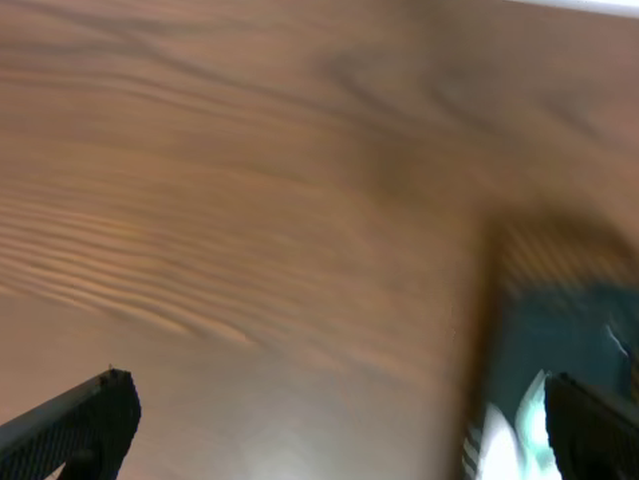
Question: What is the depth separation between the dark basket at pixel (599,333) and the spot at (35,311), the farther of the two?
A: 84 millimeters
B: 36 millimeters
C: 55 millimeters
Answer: C: 55 millimeters

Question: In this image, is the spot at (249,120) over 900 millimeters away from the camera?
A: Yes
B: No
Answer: B: No

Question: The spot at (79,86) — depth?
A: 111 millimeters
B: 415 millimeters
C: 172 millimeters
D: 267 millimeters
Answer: B: 415 millimeters

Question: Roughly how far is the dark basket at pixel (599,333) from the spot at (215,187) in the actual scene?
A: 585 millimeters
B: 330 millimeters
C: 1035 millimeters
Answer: B: 330 millimeters

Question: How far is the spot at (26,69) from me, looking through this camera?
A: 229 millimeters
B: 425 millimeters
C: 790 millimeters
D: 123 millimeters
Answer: B: 425 millimeters

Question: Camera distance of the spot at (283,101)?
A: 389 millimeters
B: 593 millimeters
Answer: A: 389 millimeters

